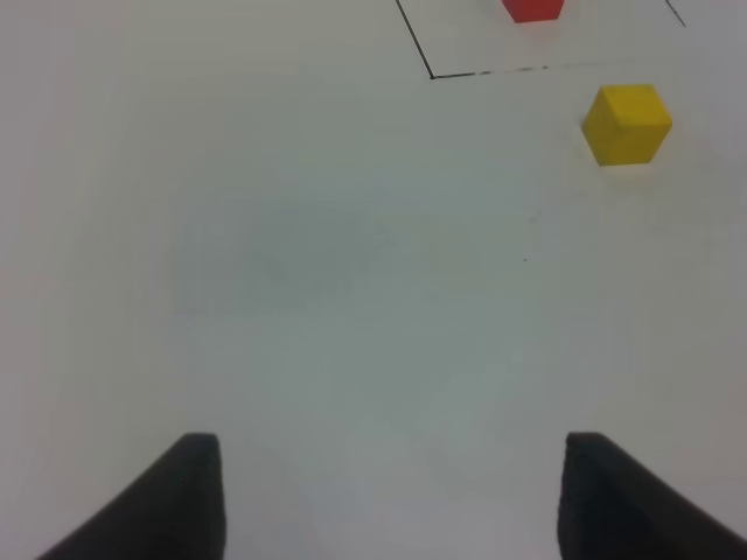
How about the yellow block, does it exceed 2 centimeters across?
Yes
I'd like the distance from the camera to the yellow block. (in cm) Roughly is fine. Reply in plain English.
The depth of the yellow block is 46 centimeters.
